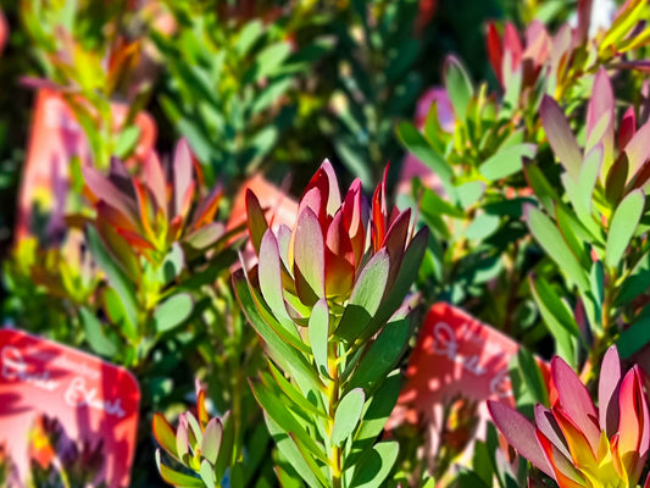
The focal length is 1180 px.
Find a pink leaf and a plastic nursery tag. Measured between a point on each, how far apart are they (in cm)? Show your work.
Pink leaf: pixel (309, 258), depth ≈ 52.1 cm
Plastic nursery tag: pixel (455, 365), depth ≈ 70.1 cm
Offset across the image ≈ 10.7 cm
Depth offset = 70.1 − 52.1 = 18.0 cm
Straight-line distance = √(offset across the image² + depth offset²) = √(10.7² + 18.0²) = 20.9 cm
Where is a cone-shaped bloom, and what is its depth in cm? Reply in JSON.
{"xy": [327, 244], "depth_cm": 52.9}
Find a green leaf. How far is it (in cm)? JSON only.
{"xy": [275, 339], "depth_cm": 55.2}
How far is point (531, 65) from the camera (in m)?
0.724
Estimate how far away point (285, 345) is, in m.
0.552
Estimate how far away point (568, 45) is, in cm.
68.5
